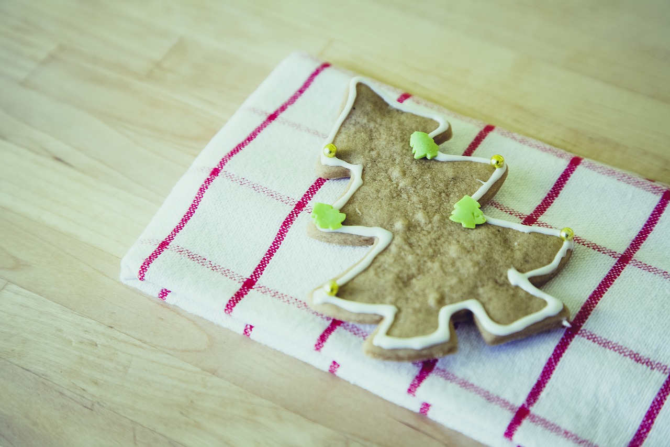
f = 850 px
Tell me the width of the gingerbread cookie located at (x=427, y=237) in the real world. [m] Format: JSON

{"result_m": 0.090}

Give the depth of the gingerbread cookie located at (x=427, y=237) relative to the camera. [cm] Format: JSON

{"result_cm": 27.4}

